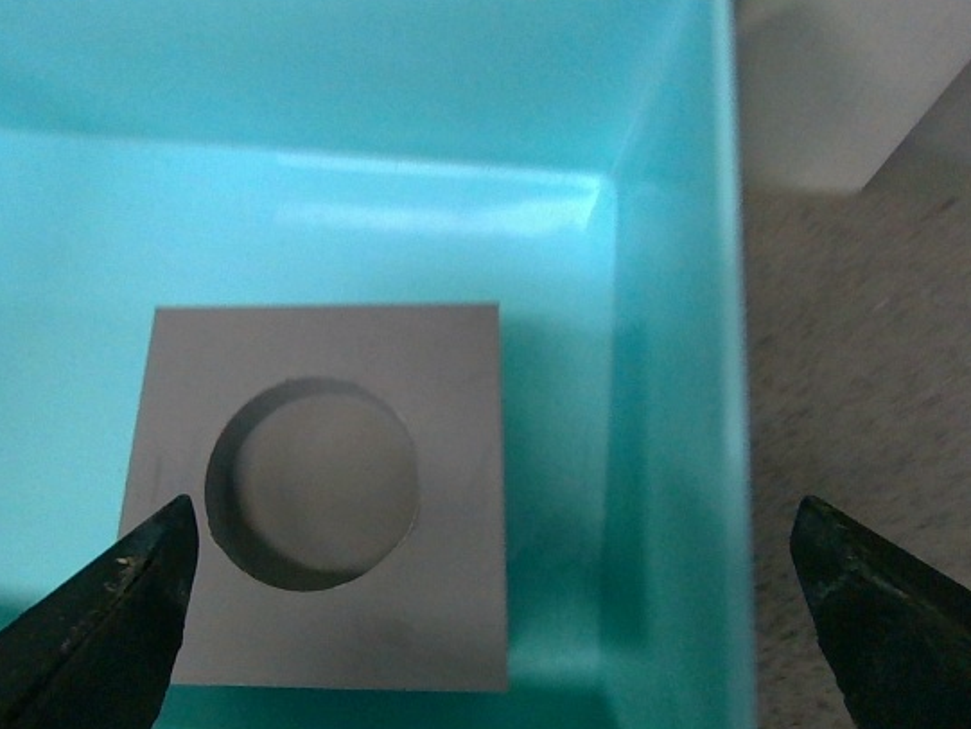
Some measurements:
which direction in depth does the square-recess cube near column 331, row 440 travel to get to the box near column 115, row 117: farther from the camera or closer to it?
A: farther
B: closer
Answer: A
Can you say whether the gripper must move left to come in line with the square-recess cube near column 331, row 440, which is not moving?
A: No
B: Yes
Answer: B
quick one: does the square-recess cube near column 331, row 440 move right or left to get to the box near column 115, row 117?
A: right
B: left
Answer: B
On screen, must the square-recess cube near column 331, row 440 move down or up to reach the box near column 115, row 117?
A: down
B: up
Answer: B
